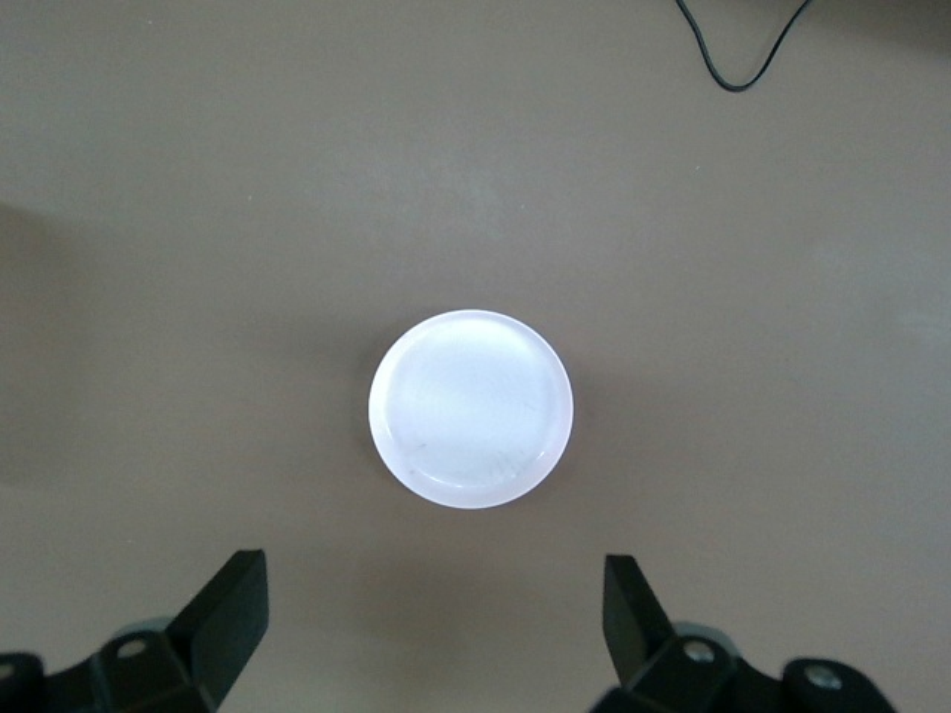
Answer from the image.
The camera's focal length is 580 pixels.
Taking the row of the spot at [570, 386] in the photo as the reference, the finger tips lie below it.
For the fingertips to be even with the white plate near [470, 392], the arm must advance 37.0 centimeters.
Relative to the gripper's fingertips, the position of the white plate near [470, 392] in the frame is higher.
